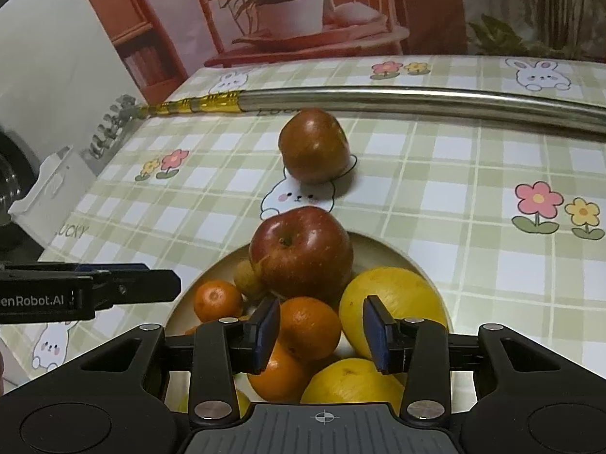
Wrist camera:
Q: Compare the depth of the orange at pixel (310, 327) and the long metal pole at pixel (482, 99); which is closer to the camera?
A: The orange.
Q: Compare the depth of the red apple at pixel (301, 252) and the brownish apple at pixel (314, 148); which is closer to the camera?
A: The red apple.
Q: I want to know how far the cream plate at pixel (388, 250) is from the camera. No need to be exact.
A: 23 centimeters.
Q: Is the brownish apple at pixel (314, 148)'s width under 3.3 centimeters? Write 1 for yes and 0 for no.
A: 0
